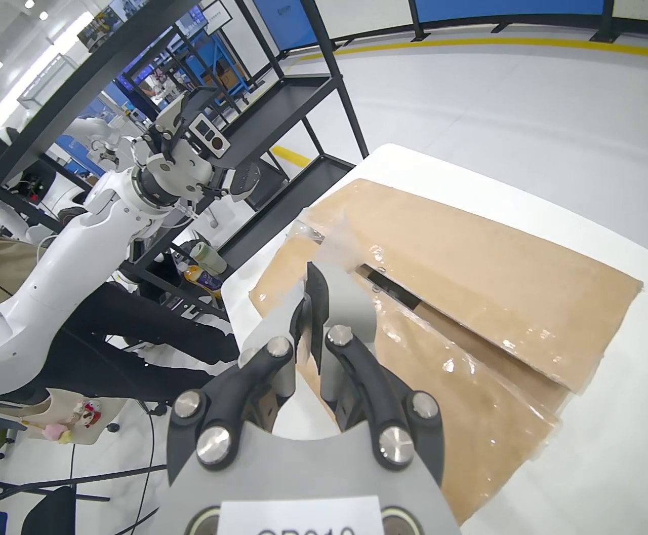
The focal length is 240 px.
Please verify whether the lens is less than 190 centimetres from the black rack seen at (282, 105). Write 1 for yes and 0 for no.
1
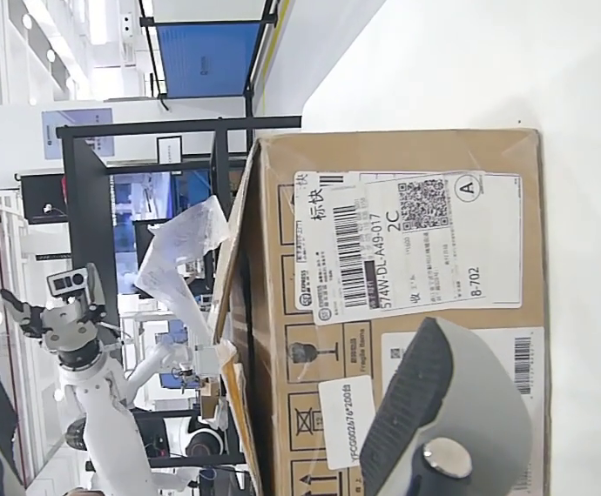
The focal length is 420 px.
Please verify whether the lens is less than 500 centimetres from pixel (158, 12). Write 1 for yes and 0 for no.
1
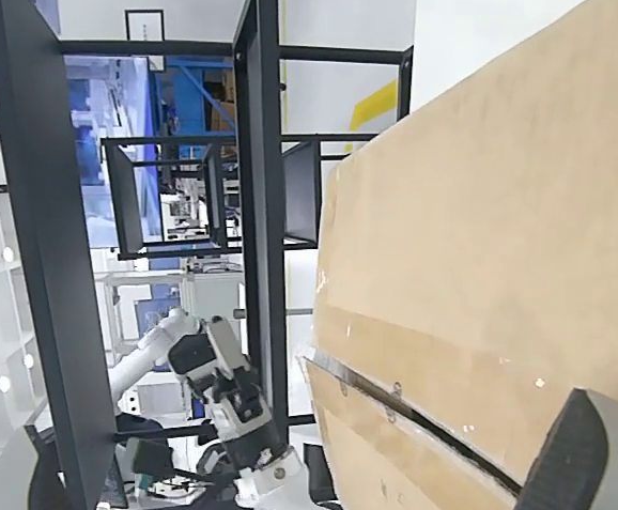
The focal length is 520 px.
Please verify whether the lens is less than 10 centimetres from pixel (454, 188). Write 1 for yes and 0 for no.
0
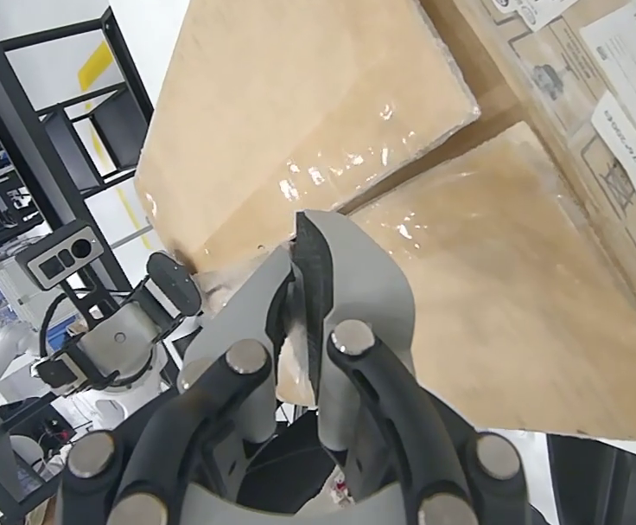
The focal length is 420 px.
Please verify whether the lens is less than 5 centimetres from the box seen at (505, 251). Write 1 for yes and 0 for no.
0
